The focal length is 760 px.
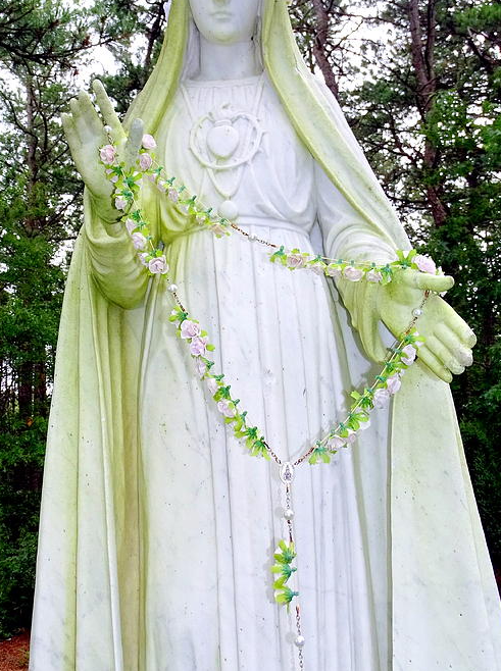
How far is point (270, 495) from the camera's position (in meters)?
2.46

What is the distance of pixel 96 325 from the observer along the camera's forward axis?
9.20 ft

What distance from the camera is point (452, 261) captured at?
1025 cm

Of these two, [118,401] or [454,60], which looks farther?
[454,60]

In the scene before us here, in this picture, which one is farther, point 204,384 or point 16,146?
point 16,146

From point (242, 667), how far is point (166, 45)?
2.36 meters

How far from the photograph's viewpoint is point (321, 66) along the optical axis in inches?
510

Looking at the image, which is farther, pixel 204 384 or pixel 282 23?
pixel 282 23

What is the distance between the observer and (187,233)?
2.88 metres

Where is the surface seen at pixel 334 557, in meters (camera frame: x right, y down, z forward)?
(0.27, 0.72, 2.49)

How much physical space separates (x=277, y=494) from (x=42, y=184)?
49.9 feet

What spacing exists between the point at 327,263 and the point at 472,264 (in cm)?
794

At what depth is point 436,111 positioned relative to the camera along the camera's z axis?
10.9 meters

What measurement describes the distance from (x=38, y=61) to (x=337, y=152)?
4.79 metres

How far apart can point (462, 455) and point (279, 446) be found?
0.70 m

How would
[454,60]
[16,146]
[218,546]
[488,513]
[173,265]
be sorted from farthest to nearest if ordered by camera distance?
[16,146], [454,60], [488,513], [173,265], [218,546]

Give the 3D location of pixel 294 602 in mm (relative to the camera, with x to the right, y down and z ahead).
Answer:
(135, 824, 2364)

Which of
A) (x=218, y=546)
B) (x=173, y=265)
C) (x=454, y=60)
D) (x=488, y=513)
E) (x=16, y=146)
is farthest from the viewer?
(x=16, y=146)

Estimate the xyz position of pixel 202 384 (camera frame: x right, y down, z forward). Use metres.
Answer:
(-0.16, 0.17, 2.59)

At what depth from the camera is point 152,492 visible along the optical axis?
2.53 m

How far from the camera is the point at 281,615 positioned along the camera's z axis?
2.36 m

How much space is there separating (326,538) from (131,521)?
2.33 feet

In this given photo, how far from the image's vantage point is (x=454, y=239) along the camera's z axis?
10.5 m
